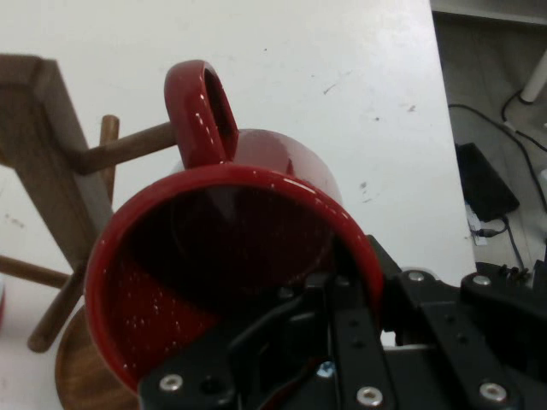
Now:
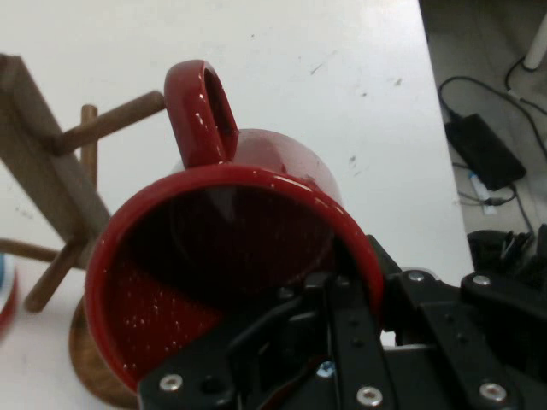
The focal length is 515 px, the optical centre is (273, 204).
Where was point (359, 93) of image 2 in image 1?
[372, 117]
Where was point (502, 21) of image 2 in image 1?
[501, 53]
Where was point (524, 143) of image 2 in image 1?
[518, 175]
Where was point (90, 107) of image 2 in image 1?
[112, 118]
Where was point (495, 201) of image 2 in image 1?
[487, 232]
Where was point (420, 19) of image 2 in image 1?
[435, 46]
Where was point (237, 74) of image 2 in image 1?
[247, 88]
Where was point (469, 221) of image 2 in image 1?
hidden
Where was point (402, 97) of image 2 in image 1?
[416, 124]
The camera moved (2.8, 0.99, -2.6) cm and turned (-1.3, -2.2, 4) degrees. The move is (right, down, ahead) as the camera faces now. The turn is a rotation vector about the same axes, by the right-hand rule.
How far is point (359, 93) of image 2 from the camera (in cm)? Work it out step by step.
Match in image 1: (372, 117)
Lens distortion: small
Corrected for the turn = (372, 117) rotated by (1.3, 2.2, -4) degrees = (386, 97)
Shift in x = 386 - 359 = 27 px
Pixels from centre = 386 - 273 = 113 px
Depth = (focal length * move right - pixels from centre * move ahead) / shift = (515 * 2.8 - 113 * (-2.6)) / 27 = (1442 - (-293.8)) / 27 = 1735.8 / 27 = 64.3 cm
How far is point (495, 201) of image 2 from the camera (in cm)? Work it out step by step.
Match in image 1: (487, 232)
Lens distortion: small
Corrected for the turn = (487, 232) rotated by (1.3, 2.2, -4) degrees = (511, 205)
Shift in x = 511 - 495 = 16 px
Pixels from centre = 511 - 273 = 238 px
Depth = (focal length * move right - pixels from centre * move ahead) / shift = (515 * 2.8 - 238 * (-2.6)) / 16 = (1442 - (-618.8)) / 16 = 2060.8 / 16 = 128.8 cm
